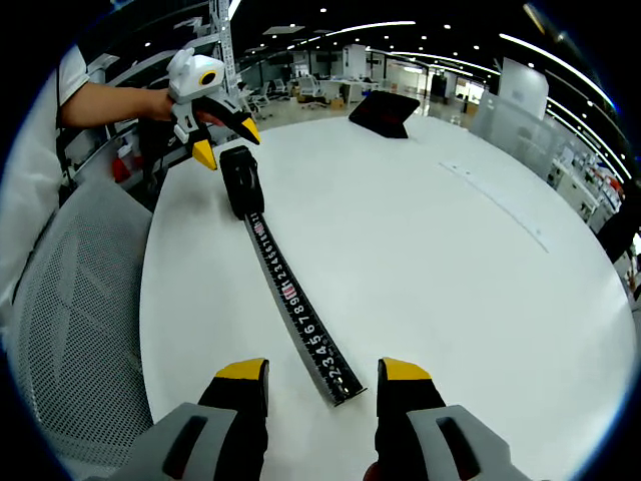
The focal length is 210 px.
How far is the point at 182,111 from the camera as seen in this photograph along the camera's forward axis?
201 millimetres

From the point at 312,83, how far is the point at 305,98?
0.397 metres

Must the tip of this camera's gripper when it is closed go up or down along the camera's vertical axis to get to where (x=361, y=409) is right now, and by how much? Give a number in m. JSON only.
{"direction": "down", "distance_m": 0.053}

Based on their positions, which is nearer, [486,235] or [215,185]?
[486,235]

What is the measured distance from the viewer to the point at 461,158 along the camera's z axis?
39.8 cm

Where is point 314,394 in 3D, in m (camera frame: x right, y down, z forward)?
(-0.006, 0.105, 0.136)

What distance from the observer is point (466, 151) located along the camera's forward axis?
43.7cm

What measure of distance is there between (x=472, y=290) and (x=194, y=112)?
0.434 m

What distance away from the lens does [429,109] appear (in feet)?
11.123

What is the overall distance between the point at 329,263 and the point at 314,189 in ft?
0.446

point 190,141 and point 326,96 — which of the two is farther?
point 326,96

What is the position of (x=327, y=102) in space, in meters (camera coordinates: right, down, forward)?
(0.071, -3.065, 3.472)

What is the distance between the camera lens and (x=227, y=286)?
20.0cm

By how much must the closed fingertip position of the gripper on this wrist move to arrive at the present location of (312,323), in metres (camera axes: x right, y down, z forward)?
(-0.012, -0.009, 0.034)

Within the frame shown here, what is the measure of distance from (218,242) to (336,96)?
4.462 metres

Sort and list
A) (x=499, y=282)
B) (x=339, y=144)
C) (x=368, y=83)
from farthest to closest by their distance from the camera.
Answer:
(x=368, y=83), (x=339, y=144), (x=499, y=282)

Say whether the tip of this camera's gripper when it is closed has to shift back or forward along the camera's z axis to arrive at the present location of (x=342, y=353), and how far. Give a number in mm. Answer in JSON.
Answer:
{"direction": "forward", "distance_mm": 32}

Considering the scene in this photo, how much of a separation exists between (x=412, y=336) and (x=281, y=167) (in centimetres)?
33.8

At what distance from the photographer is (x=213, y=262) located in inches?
8.72

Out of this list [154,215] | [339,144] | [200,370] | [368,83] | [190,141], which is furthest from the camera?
[368,83]

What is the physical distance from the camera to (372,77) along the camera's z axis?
361.4cm

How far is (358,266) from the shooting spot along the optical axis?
0.211m

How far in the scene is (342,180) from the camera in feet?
1.033

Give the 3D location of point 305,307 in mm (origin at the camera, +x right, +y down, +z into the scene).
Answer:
(-14, 43, 170)

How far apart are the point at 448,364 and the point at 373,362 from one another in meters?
0.068

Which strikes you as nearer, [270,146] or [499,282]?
[499,282]

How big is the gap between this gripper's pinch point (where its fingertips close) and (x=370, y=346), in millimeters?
50
